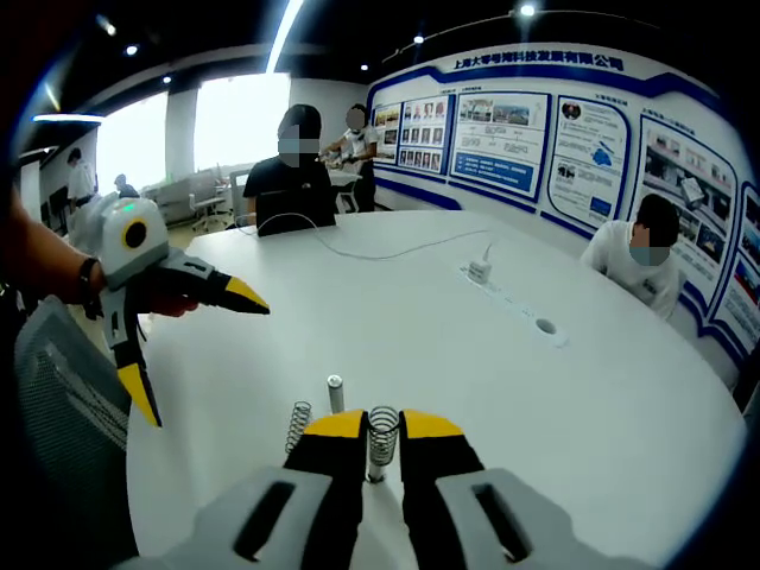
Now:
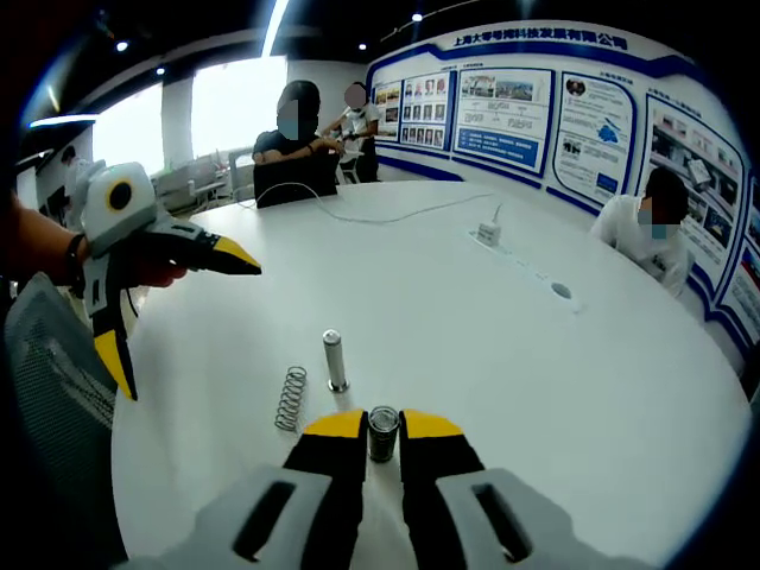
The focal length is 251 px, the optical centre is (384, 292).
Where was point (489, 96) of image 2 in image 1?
[487, 120]
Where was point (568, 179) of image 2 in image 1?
[562, 204]
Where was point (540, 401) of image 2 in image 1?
[517, 433]
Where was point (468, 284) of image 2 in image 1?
[457, 323]
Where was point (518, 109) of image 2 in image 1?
[514, 134]
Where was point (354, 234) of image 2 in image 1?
[352, 270]
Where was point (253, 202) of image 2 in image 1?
[254, 229]
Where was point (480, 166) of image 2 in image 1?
[476, 191]
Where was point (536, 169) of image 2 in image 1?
[530, 194]
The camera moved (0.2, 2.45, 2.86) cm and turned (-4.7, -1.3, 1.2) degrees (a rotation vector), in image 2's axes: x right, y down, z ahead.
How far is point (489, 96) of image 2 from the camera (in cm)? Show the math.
Same point in image 1: (487, 120)
Lens distortion: too large to triangulate
Depth by eye ≈ 178.0 cm
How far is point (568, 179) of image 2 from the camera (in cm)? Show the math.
Same point in image 1: (562, 204)
Lens distortion: too large to triangulate
Depth by eye ≈ 149.3 cm
